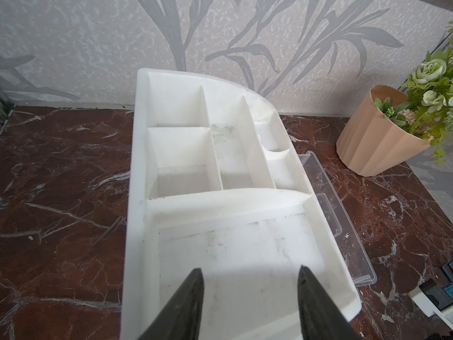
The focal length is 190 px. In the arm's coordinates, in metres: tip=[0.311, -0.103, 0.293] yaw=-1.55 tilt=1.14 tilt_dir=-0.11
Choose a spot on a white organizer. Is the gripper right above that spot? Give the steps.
White organizer: at (226, 213)
Where the gripper would land: (224, 295)
Error right in the picture ≈ -0.006 m
Error up in the picture ≈ 0.061 m
Picture right, in the arm's axes = (cos(yaw), sin(yaw)) = (cos(-1.55), sin(-1.55)) = (0.021, -1.000)
Picture up, in the arm's axes = (-sin(yaw), cos(yaw)) = (1.000, 0.021)
Move = error right · picture right + error up · picture up = -0.006 · (0.021, -1.000) + 0.061 · (1.000, 0.021) = (0.061, 0.007) m
Target = tip + move = (0.311, -0.103) + (0.061, 0.007) = (0.372, -0.096) m
Length of the move = √(0.061² + 0.007²) = 0.061 m
Lined up (within 0.02 m)? 0.061 ≥ 0.02, so no
